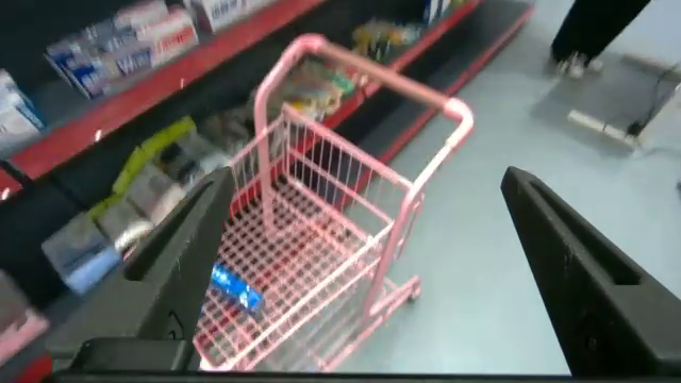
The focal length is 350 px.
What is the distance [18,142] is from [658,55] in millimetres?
2877

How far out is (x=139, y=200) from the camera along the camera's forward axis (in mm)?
957

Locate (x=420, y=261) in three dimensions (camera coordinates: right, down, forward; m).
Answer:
(0.308, 0.261, 1.347)

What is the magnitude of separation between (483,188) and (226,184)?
1.545m

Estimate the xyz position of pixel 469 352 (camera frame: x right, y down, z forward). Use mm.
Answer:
(436, 539, 1177)

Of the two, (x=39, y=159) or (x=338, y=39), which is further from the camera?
(x=338, y=39)

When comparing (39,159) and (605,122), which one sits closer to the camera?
(39,159)

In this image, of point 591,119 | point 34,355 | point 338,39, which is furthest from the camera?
point 591,119

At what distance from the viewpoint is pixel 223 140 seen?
1016mm

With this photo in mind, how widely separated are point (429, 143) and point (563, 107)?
750 millimetres

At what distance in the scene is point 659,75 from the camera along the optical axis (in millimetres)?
1899

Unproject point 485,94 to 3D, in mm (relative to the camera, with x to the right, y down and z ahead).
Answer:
(757, -526, 1813)

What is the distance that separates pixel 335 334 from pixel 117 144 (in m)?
0.908

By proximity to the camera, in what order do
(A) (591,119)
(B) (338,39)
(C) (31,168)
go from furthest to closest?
(A) (591,119), (B) (338,39), (C) (31,168)

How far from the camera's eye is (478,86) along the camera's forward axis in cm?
184.0

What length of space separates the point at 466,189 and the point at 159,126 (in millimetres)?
1206

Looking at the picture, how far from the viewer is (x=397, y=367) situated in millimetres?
1144

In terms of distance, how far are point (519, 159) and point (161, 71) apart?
150.8 cm

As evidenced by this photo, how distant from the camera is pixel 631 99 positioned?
71.44 inches

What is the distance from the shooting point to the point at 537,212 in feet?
0.345

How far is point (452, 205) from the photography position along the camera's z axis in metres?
1.471

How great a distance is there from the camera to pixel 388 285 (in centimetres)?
126.8

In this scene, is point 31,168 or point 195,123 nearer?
point 31,168
